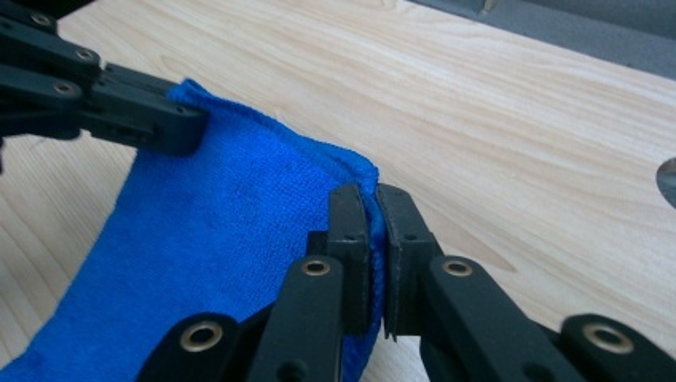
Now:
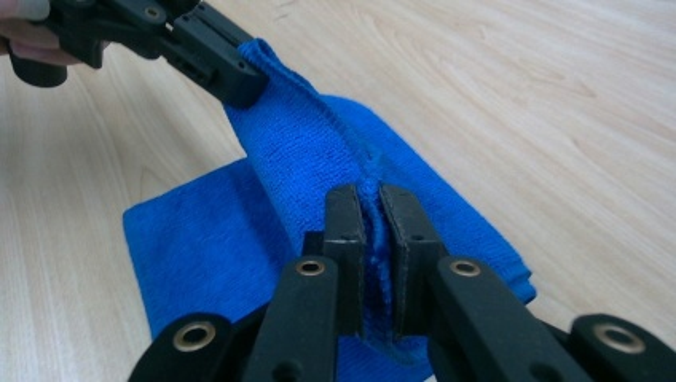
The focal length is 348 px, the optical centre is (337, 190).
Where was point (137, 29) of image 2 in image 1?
moved
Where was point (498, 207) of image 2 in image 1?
out of view
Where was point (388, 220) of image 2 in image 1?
on the gripper
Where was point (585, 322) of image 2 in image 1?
on the gripper
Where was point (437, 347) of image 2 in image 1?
on the gripper
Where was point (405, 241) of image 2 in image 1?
on the gripper
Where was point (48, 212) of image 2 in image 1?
out of view
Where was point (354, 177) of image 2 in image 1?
moved
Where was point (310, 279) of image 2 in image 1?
on the gripper
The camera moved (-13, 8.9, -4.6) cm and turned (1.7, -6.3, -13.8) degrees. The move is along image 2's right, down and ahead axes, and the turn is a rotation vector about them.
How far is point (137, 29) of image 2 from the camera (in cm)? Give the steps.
Match in image 1: it moved, so can't triangulate
Estimated depth ≈ 13.3 cm
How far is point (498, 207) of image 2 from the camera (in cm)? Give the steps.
Match in image 1: out of view, so can't triangulate
Estimated depth ≈ 19.4 cm
